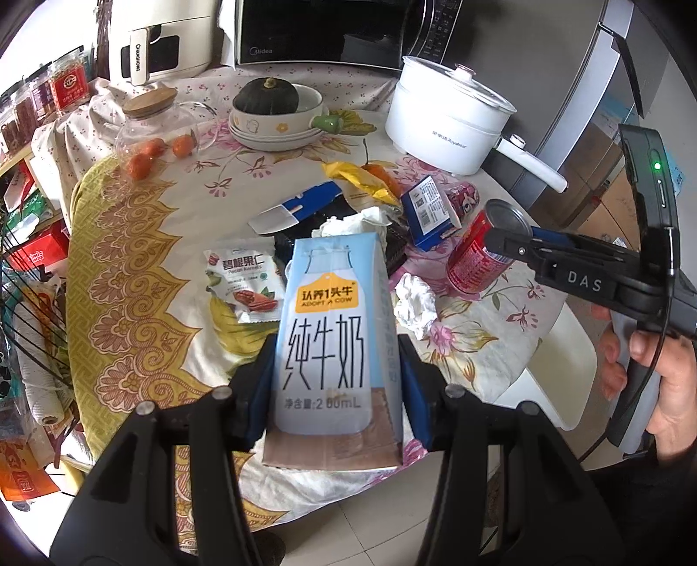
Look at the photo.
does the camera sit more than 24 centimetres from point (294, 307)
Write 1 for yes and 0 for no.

0

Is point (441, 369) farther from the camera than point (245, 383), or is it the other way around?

point (441, 369)

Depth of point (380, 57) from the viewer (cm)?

41.9

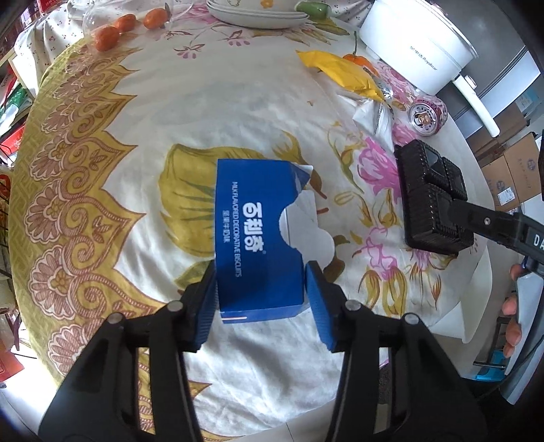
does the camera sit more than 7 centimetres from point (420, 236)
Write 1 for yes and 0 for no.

1

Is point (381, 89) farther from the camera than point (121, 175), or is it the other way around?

point (381, 89)

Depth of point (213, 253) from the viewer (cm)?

12.6

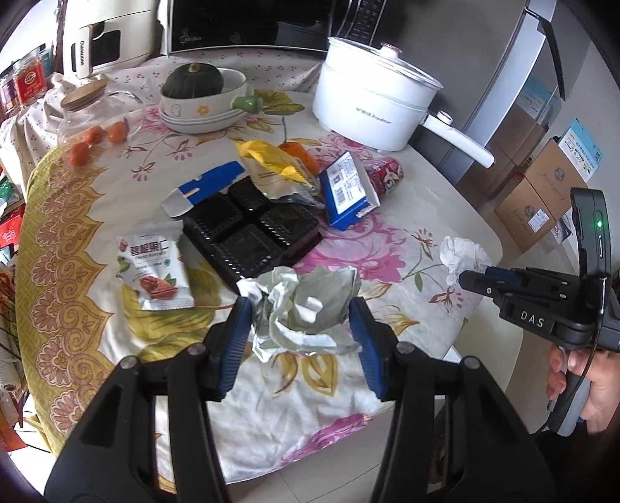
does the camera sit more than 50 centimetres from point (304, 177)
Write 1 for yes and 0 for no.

0

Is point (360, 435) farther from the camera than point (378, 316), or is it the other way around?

point (360, 435)

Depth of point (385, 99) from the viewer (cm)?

31.5

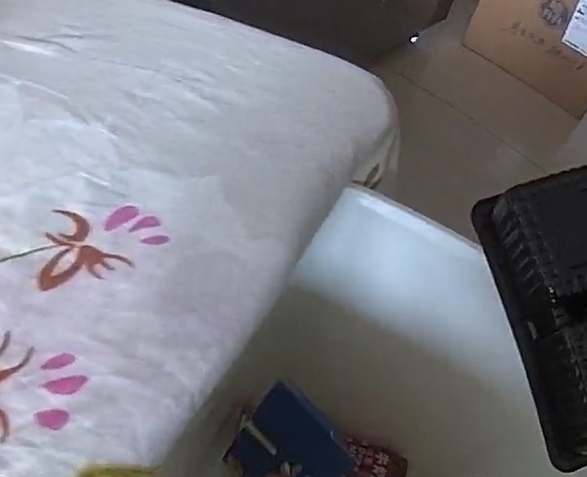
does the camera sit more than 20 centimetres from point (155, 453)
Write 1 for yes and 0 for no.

0

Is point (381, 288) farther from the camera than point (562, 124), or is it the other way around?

point (562, 124)

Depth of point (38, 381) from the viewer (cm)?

14.4

